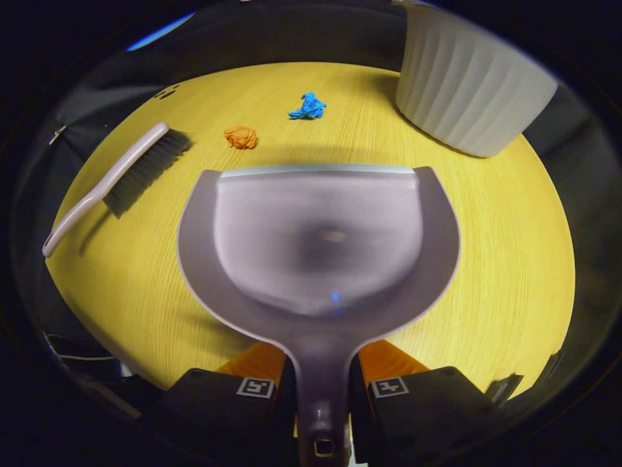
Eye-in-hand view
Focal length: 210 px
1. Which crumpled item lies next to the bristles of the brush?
The crumpled orange scrap lies next to the bristles of the brush.
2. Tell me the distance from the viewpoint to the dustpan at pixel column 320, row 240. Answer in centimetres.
16.1
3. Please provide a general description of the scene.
A gripper with orange and black fingers holds a lilac dustpan over a yellowish wood-grain table. A brush with dark bristles, two crumpled scraps in orange and blue, and a pale ribbed container are on the table. The area surrounding the table is dark.
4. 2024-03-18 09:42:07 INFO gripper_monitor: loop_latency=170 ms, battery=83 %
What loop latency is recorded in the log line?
The recorded loop latency is 170 ms.
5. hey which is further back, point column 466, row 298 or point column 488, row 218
point column 488, row 218
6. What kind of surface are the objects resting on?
The objects are resting on a yellowish tabletop with a wood-grain appearance.
